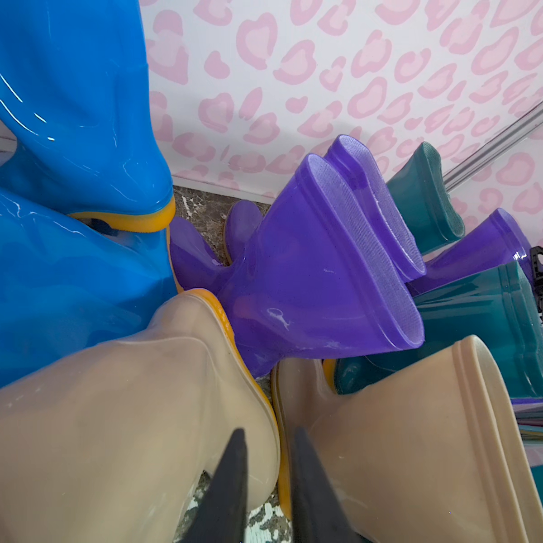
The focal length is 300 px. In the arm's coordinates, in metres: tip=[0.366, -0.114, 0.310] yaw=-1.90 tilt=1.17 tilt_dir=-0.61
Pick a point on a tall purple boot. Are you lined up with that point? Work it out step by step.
Tall purple boot: pixel (313, 292)
Spot straight below the gripper: (168, 467)
Gap right in the image ≈ 0.099 m
Gap up in the image ≈ 0.125 m
Image right, in the arm's axes = (cos(yaw), sin(yaw)) = (cos(-1.90), sin(-1.90)) = (-0.323, -0.946)
Image up, in the arm's axes = (-sin(yaw), cos(yaw)) = (0.946, -0.323)
Move = gap right × image right + gap up × image up = 0.099 × (-0.323, -0.946) + 0.125 × (0.946, -0.323) = (0.086, -0.134) m
New position = tip + move = (0.366, -0.114) + (0.086, -0.134) = (0.452, -0.248) m
Distance to move = √(0.086² + (-0.134)²) = 0.159 m
Lined up (within 0.02 m)? 0.159 ≥ 0.02, so no
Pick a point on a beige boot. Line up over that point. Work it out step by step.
Beige boot: pixel (419, 445)
Spot straight below the gripper: (168, 467)
Gap right in the image ≈ 0.209 m
Gap up in the image ≈ 0.021 m
Image right, in the arm's axes = (cos(yaw), sin(yaw)) = (cos(-1.90), sin(-1.90)) = (-0.323, -0.946)
Image up, in the arm's axes = (-sin(yaw), cos(yaw)) = (0.946, -0.323)
Move = gap right × image right + gap up × image up = 0.209 × (-0.323, -0.946) + 0.021 × (0.946, -0.323) = (-0.048, -0.204) m
New position = tip + move = (0.366, -0.114) + (-0.048, -0.204) = (0.318, -0.318) m
Distance to move = √((-0.048)² + (-0.204)²) = 0.210 m
Lined up to begin with (within 0.02 m)? 0.210 ≥ 0.02, so no
